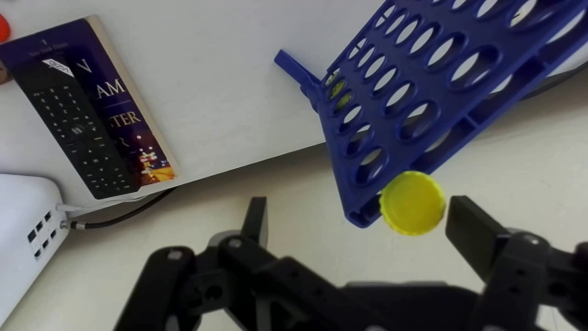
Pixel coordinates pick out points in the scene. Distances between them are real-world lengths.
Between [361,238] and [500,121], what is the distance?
10.40 inches

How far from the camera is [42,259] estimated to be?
41.2cm

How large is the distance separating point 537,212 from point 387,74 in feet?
0.724

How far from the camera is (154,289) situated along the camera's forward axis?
92mm

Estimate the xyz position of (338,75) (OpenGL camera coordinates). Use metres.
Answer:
(0.039, 0.083, -0.305)

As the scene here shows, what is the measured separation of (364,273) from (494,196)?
0.168 meters

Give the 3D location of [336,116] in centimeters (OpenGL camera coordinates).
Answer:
(3.2, 4.0, -26.3)

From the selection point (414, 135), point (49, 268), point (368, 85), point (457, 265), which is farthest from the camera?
point (49, 268)

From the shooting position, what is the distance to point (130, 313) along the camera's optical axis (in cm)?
8.4

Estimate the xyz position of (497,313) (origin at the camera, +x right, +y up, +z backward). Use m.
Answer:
(0.045, -0.033, -0.075)

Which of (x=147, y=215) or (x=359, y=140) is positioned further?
(x=147, y=215)

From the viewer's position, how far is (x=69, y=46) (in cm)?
32.8

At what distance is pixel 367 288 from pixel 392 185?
8.4cm

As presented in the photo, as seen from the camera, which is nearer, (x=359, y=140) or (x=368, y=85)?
(x=359, y=140)

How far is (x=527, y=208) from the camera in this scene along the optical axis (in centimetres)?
33.6

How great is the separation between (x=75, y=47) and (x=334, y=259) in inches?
13.08

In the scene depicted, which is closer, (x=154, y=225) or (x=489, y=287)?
(x=489, y=287)

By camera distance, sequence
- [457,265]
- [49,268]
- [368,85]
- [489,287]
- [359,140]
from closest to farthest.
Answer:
1. [489,287]
2. [359,140]
3. [368,85]
4. [457,265]
5. [49,268]

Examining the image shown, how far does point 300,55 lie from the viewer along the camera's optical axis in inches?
14.67

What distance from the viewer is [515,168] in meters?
0.386

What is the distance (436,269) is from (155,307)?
0.925ft

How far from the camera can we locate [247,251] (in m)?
0.111

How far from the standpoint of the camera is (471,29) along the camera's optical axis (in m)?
0.179
